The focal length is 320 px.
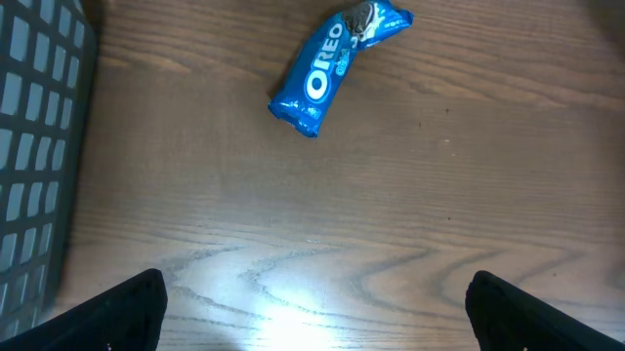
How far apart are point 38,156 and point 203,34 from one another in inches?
7.52

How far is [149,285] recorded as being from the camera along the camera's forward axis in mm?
92

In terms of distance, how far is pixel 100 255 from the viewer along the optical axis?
12.68 inches

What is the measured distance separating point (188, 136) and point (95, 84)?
10.7 centimetres

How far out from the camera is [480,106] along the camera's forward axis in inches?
14.98

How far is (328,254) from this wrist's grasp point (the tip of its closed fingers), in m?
0.265

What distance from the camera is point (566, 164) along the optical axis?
0.396 meters

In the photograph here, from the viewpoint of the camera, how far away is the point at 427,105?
371mm

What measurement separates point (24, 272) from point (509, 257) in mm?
487

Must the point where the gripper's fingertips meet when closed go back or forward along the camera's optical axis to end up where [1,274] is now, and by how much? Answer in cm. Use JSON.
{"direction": "forward", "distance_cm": 12.1}

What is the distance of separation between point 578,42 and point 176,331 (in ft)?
1.938

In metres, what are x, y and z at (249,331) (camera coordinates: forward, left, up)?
(0.342, 0.071, -0.169)

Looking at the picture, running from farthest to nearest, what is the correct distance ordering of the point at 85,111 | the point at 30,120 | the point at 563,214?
the point at 563,214, the point at 85,111, the point at 30,120

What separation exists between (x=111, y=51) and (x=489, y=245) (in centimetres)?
47.5

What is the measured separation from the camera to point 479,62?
38.1 centimetres

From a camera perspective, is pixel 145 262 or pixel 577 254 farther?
pixel 577 254

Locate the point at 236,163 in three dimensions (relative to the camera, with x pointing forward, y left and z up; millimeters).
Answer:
(341, 84, 14)

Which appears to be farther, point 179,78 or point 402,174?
point 402,174

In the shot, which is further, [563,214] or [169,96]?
[563,214]

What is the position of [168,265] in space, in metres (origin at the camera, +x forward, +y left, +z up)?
(0.331, 0.154, -0.094)

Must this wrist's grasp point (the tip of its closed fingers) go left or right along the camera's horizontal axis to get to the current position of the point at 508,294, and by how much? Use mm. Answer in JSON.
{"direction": "right", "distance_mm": 48}

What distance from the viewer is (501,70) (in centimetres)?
38.5

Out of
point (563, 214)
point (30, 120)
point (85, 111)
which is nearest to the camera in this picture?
point (30, 120)

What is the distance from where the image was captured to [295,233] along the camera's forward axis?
13.75 inches

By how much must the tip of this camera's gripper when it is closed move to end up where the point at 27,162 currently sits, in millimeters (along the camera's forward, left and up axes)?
(134, 208, 44)

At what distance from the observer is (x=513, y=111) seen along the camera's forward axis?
386 millimetres

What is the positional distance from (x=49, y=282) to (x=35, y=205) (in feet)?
0.315
